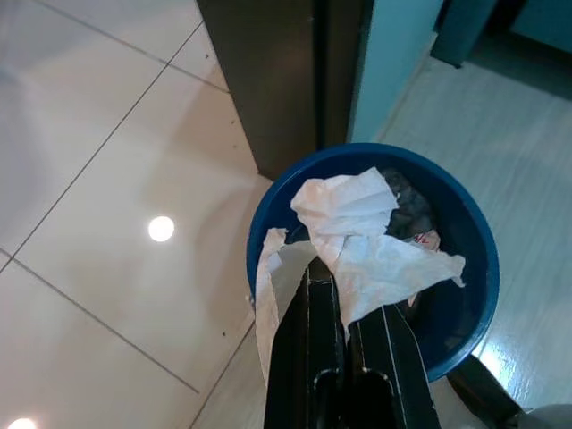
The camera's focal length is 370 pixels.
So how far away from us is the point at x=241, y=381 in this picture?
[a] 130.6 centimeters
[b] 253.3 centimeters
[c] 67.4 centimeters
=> [c] 67.4 centimeters
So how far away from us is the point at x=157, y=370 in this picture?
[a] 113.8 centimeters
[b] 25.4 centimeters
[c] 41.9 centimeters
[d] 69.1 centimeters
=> [d] 69.1 centimeters
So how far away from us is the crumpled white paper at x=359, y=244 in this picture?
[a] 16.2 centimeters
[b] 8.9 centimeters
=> [b] 8.9 centimeters
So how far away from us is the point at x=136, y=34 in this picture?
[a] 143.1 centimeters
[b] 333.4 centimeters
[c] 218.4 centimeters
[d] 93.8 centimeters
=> [d] 93.8 centimeters
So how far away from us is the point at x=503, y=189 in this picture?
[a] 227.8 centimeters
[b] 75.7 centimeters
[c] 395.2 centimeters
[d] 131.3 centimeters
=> [b] 75.7 centimeters
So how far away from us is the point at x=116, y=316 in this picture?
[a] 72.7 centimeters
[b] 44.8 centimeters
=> [a] 72.7 centimeters
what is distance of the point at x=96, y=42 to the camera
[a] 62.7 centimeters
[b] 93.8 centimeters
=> [b] 93.8 centimeters
